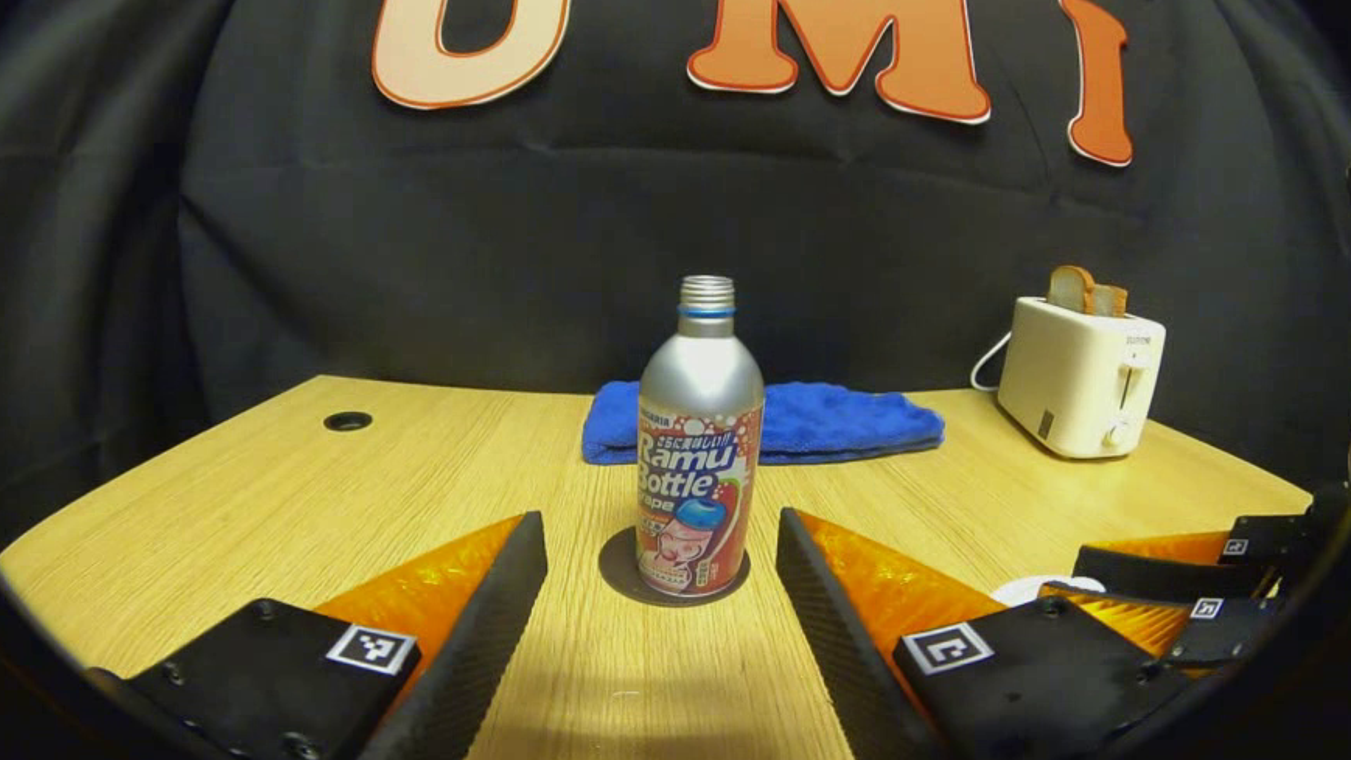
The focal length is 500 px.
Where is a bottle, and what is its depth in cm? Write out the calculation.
Location: (703, 376)
Endpoints: (637, 432), (760, 439)
Apparent span = sqrt((760 - 637)**2 + (439 - 432)**2) = 123 px
Actual span ~ 5.2 cm
Depth = focal length * actual span / apparent span = 500 * 5.2 / 123 = 21.1 cm
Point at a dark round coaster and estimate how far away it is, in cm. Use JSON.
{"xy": [621, 550], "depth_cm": 25.8}
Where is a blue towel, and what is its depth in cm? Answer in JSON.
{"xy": [827, 423], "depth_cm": 41.5}
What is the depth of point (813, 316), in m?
0.518
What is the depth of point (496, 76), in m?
0.444
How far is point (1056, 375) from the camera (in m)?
0.371
